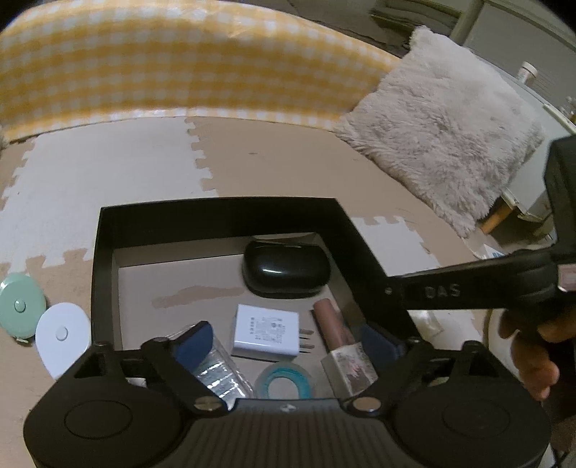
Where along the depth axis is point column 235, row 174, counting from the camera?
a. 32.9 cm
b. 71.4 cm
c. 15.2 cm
a. 32.9 cm
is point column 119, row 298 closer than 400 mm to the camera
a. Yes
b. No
a. Yes
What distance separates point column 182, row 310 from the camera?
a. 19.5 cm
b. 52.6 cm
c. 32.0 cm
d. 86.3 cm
a. 19.5 cm
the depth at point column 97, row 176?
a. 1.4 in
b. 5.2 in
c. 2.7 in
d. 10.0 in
d. 10.0 in
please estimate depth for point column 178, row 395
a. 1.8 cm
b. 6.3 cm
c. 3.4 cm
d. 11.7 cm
b. 6.3 cm
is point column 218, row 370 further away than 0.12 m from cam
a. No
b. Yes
b. Yes
